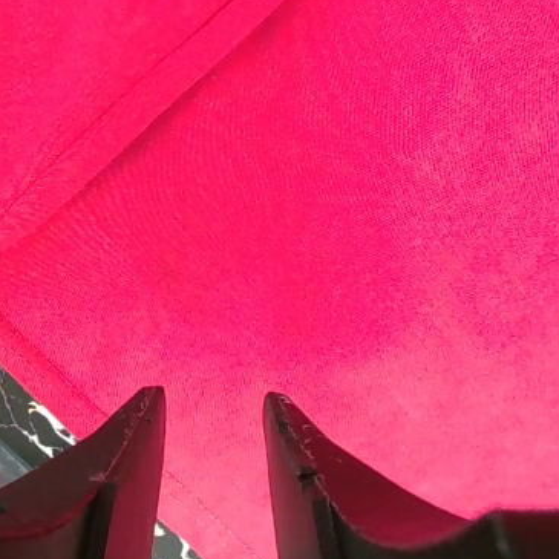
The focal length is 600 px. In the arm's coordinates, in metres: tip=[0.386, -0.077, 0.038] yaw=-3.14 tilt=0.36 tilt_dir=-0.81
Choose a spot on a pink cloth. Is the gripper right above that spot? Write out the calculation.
Pink cloth: at (397, 196)
Spot straight below the gripper: (238, 345)
Error right in the image ≈ 0.035 m
Error up in the image ≈ 0.050 m
Image right, in the arm's axes = (cos(yaw), sin(yaw)) = (cos(-3.14), sin(-3.14)) = (-1.000, -0.002)
Image up, in the arm's axes = (-sin(yaw), cos(yaw)) = (0.002, -1.000)
Move = error right · image right + error up · image up = 0.035 · (-1.000, -0.002) + 0.050 · (0.002, -1.000) = (-0.035, -0.050) m
Target = tip + move = (0.386, -0.077) + (-0.035, -0.050) = (0.351, -0.127) m
Distance to move = √((-0.035)² + (-0.050)²) = 0.061 m
Lined up (within 0.02 m)? 0.061 ≥ 0.02, so no
